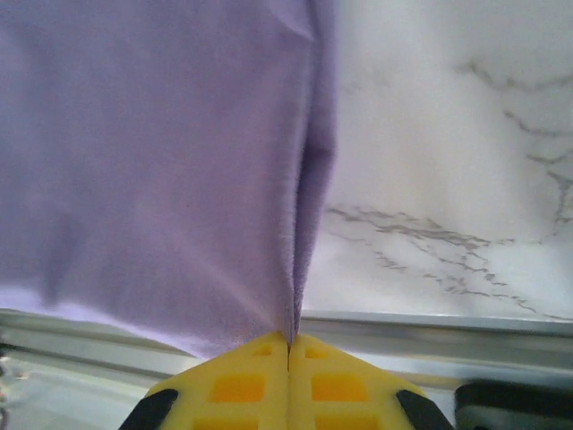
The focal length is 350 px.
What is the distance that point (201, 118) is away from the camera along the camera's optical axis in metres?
0.124

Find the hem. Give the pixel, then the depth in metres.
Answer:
[310, 184], 0.120 metres

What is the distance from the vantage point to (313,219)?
0.125 m

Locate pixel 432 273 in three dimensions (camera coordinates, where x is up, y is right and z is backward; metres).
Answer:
(-0.019, 0.051, -0.121)

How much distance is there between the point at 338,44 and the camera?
0.100 meters

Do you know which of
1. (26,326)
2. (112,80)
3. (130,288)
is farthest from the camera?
(26,326)

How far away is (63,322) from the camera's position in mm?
254

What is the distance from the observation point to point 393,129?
105 mm

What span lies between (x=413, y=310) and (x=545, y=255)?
0.047 metres

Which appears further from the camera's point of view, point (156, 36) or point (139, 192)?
point (139, 192)

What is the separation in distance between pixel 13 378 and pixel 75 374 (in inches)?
4.89

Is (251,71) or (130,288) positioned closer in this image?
(251,71)

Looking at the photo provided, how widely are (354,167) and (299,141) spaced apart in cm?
2.0

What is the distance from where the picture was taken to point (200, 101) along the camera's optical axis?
0.121 metres

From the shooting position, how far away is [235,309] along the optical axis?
0.144m

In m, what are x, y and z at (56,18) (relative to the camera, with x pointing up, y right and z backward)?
(0.074, -0.085, -0.129)

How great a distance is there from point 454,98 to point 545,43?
0.022 metres

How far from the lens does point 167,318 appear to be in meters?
0.164
